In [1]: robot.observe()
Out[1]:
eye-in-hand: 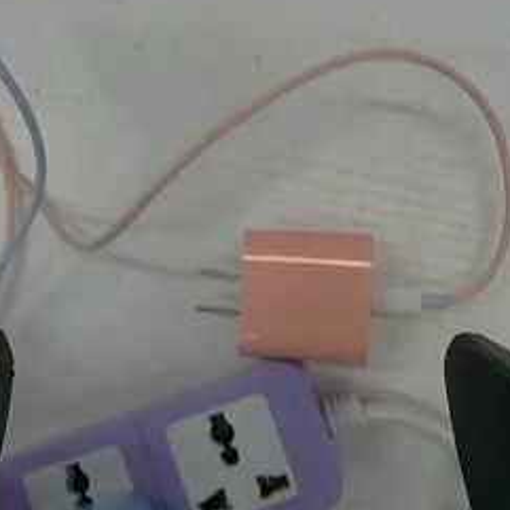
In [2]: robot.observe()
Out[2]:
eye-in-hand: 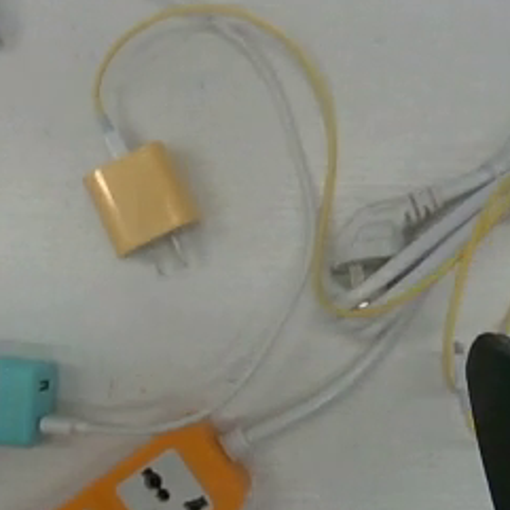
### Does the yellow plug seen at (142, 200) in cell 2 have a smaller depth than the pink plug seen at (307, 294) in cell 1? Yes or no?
No

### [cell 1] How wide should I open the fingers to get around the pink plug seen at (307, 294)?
0.042 m

